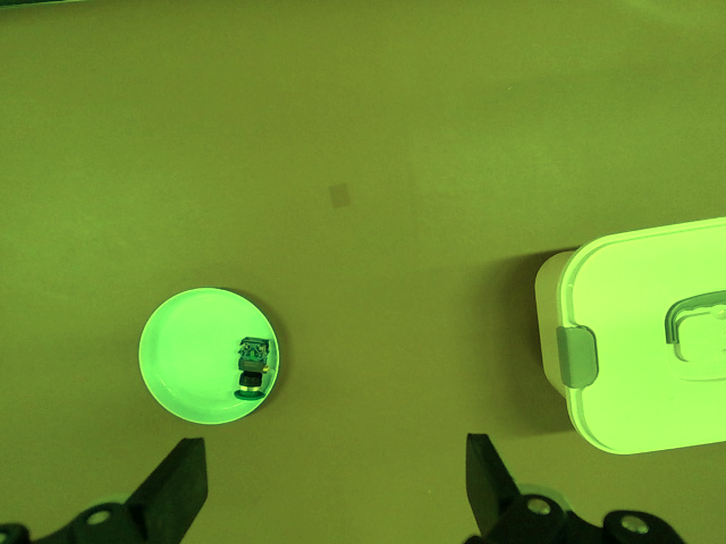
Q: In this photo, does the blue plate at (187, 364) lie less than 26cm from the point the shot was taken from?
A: No
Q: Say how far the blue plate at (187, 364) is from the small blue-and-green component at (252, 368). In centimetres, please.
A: Around 10.0cm
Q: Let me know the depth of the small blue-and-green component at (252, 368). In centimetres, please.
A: Around 57.2cm
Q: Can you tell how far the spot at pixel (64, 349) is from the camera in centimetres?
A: Around 59.7cm
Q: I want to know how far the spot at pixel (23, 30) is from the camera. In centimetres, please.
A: Around 55.9cm
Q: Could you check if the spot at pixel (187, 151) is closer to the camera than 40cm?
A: No
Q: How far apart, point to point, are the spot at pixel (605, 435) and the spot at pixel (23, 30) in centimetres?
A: Around 84.9cm
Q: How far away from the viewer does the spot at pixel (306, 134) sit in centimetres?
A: Around 57.8cm
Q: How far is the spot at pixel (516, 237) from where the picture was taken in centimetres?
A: Around 59.6cm
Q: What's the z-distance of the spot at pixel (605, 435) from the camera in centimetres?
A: Around 46.3cm
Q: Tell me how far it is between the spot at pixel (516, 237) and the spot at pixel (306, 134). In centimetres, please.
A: Around 31.3cm
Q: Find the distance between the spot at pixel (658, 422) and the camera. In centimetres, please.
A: Around 46.3cm
